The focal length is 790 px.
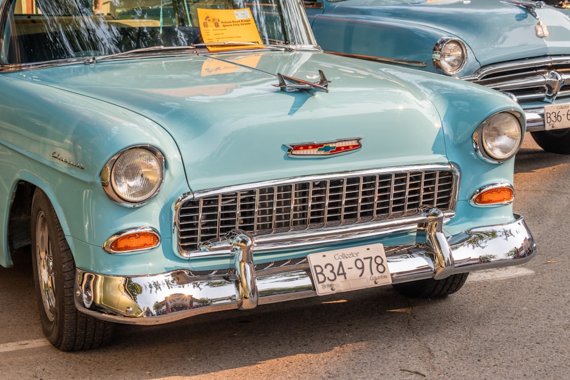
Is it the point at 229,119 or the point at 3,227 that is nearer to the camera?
the point at 229,119

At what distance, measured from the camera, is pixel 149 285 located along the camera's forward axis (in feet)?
9.27

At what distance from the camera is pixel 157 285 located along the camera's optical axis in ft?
9.29

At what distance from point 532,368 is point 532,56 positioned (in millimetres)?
3566

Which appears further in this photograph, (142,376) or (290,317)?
(290,317)

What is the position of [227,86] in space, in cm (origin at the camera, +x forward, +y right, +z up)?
(329, -24, 43)

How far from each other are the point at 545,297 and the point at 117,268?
7.11 ft

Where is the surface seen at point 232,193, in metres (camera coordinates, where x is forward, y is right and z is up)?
(2.92, -0.19, -0.01)

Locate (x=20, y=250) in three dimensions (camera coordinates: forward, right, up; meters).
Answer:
(4.79, -1.61, -0.37)

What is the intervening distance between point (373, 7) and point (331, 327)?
12.1 feet

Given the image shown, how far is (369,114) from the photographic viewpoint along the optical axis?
3172 millimetres

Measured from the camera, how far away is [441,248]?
10.5ft

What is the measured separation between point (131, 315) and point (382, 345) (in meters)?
1.12

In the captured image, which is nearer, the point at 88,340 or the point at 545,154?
the point at 88,340

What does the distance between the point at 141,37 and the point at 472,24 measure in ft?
9.92

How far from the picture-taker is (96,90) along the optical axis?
10.9 feet

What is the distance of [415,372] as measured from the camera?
10.1 feet

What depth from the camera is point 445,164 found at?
129 inches

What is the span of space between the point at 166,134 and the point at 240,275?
586mm

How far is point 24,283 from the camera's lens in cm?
425

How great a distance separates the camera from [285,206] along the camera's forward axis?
303cm

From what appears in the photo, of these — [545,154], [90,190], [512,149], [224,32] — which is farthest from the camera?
[545,154]

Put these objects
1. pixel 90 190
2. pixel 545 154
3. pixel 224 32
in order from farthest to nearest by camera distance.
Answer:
pixel 545 154
pixel 224 32
pixel 90 190
